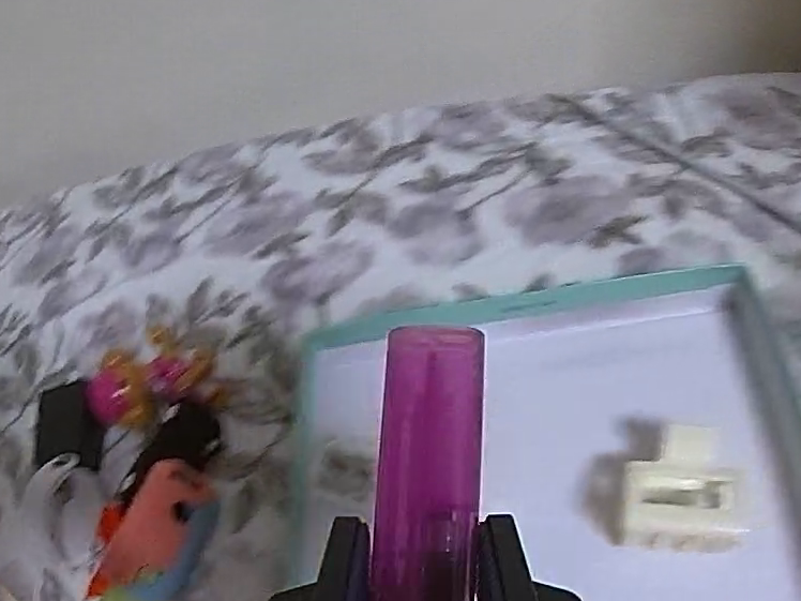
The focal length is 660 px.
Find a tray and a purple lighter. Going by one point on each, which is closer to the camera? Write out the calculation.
Tray: at (595, 364), depth ≈ 32.5 cm
Purple lighter: at (435, 369), depth ≈ 12.8 cm
Compare the depths: 12.8 < 32.5
Closer to the camera: purple lighter
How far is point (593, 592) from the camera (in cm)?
26.2
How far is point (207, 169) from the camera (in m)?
0.509
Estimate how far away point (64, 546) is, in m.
0.336
